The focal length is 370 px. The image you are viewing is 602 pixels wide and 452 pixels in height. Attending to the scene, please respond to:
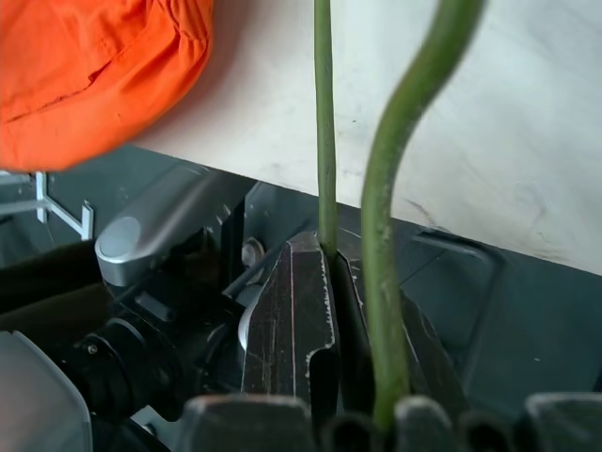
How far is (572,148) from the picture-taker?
0.101 m

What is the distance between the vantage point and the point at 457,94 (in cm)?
11.3

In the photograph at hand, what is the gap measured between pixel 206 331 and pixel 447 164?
294 millimetres

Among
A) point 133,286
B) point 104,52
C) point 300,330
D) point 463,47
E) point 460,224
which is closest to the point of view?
point 300,330

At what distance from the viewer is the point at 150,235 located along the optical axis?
0.440 m

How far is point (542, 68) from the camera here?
10.0 centimetres

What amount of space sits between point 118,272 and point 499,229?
0.417 metres

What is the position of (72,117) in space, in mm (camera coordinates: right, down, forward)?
(-117, -56, 192)

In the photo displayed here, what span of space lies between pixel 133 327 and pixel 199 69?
0.264 m

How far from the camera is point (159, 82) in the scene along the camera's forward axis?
15.3 centimetres

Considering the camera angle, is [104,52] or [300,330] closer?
[300,330]

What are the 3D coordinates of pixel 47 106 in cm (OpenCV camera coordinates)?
(-14.2, -6.7, 20.9)

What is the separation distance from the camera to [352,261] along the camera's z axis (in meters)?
0.073

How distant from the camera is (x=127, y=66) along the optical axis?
6.50 inches

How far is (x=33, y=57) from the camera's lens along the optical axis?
20.9 cm

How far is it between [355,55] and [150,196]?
1.314ft

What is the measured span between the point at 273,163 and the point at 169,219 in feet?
1.095

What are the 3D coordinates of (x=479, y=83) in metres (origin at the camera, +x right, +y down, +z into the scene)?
(0.054, -0.042, 0.109)

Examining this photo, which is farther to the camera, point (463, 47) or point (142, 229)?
point (142, 229)

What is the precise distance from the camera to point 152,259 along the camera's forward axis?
433 millimetres

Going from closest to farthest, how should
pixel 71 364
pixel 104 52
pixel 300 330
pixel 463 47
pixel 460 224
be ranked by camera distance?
pixel 300 330, pixel 463 47, pixel 460 224, pixel 104 52, pixel 71 364

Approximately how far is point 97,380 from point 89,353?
24mm

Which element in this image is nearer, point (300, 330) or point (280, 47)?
point (300, 330)
